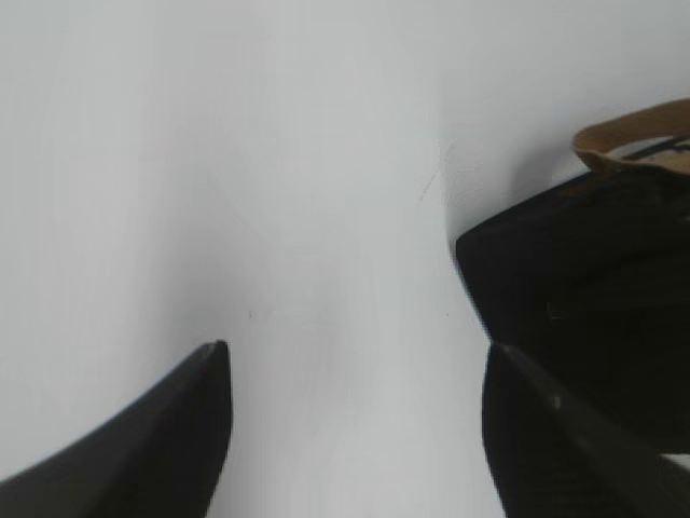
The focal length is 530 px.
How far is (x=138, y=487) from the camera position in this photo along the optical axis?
0.07 meters

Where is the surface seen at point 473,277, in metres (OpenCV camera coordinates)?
(0.092, 0.026, 0.379)

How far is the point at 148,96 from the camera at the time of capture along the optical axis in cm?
40.6

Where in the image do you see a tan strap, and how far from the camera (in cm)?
(631, 135), 38.2 cm

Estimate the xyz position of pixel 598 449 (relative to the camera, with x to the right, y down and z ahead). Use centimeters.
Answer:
(3.7, 3.0, 7.7)

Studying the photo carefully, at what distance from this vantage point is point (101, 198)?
0.39m

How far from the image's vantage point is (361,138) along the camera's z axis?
411 millimetres

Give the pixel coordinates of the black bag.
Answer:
(587, 285)

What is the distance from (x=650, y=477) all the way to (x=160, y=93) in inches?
16.08

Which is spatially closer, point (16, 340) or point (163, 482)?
point (163, 482)

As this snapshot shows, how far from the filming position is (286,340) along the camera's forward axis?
0.38 m

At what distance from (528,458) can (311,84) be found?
365mm

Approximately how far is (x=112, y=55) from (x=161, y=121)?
0.06 meters

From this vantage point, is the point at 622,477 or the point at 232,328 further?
the point at 232,328

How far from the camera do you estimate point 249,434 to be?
36.7 cm

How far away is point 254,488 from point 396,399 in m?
0.11

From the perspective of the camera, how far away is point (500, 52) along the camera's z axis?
0.43 metres

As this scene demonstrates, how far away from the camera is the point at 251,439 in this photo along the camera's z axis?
0.37 metres

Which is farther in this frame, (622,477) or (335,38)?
(335,38)
